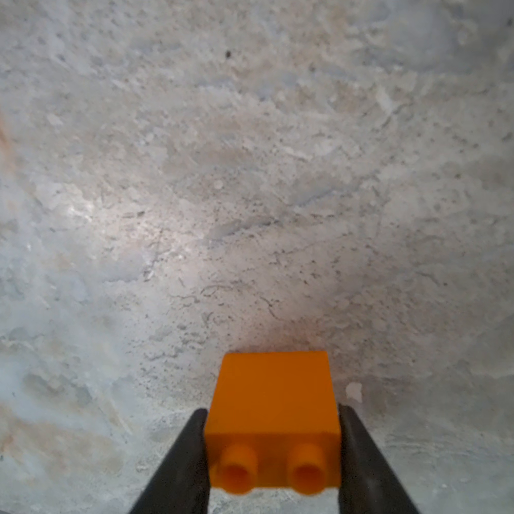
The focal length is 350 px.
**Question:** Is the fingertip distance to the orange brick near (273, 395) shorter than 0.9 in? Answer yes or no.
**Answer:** Yes.

